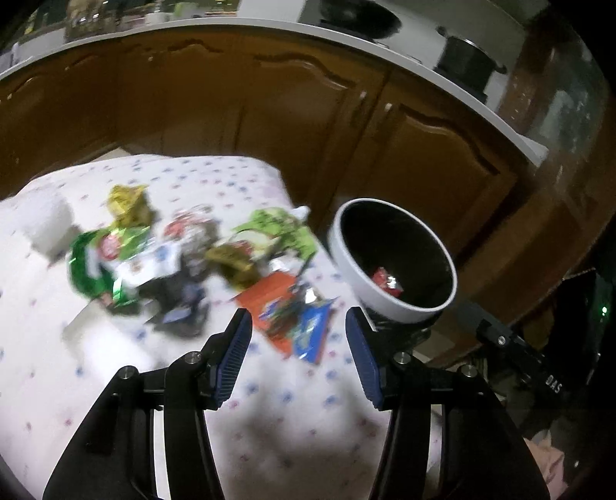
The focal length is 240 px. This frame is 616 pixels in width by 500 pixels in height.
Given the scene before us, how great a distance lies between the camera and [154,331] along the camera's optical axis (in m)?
0.165

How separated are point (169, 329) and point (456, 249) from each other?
765 mm

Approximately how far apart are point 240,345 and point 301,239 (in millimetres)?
197

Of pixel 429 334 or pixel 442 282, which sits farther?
pixel 442 282

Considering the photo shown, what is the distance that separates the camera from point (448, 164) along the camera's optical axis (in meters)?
0.505

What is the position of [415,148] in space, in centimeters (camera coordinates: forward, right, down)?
(52.6, 30.9, -27.9)

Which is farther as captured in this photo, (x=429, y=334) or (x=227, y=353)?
(x=429, y=334)

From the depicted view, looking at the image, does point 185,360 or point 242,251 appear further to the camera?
point 242,251

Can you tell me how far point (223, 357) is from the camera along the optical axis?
7.8 centimetres

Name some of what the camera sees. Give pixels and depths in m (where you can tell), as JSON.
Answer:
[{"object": "yellow wrapper", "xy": [125, 200], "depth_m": 0.193}, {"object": "gold wrapper", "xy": [230, 262], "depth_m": 0.197}, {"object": "spotted white tablecloth", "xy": [48, 384]}, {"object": "lime-green packet", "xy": [280, 230], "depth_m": 0.266}, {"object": "bin", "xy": [360, 284], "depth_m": 0.247}]

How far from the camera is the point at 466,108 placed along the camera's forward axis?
0.392m

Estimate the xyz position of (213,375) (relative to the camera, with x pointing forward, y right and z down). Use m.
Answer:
(0.070, -0.028, 0.041)

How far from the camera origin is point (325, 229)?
0.814m

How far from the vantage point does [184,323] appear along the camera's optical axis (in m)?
0.178

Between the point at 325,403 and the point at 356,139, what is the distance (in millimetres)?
618

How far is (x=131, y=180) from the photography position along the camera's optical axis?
26.5cm

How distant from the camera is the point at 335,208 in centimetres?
74.7
